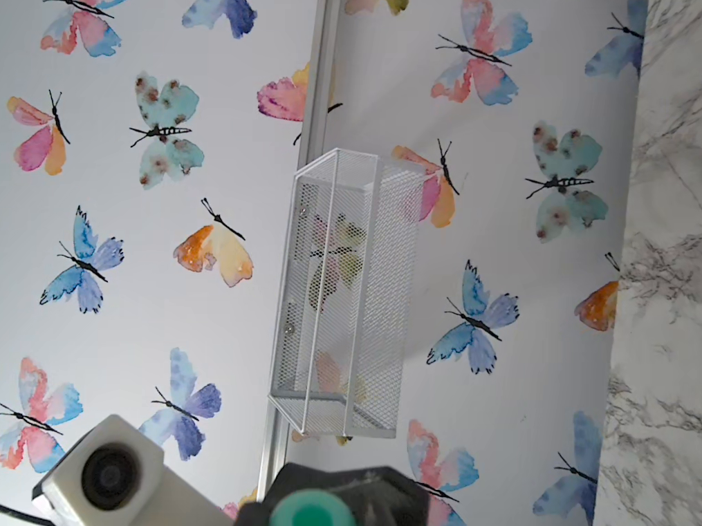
### Am I right that point [625, 479] is closer to the camera than point [566, 24], or not?
A) No
B) Yes
B

### Give the depth of point [561, 124] relative to the camera.
A) 30.9 cm
B) 66.0 cm
B

### Estimate the true distance between point [187, 459] and point [297, 52].
A) 82.6 cm
B) 54.2 cm
B

### Please tell me the depth of point [165, 418] as seen from the camera.
A) 30.1 cm
B) 260.8 cm
C) 126.9 cm
D) 61.8 cm
D

### Where along the depth axis is point [187, 459], counting from the camera?
A) 61.6 cm
B) 28.7 cm
A

### Depth reading at point [402, 85]?
A) 139.6 cm
B) 64.7 cm
B

### Does point [297, 52] fall at a range of less than 150 cm from the camera?
A) Yes
B) No
A

### Measure the straight-line distance from point [566, 24] to point [165, 418].
A) 45.4 cm
B) 73.5 cm
B

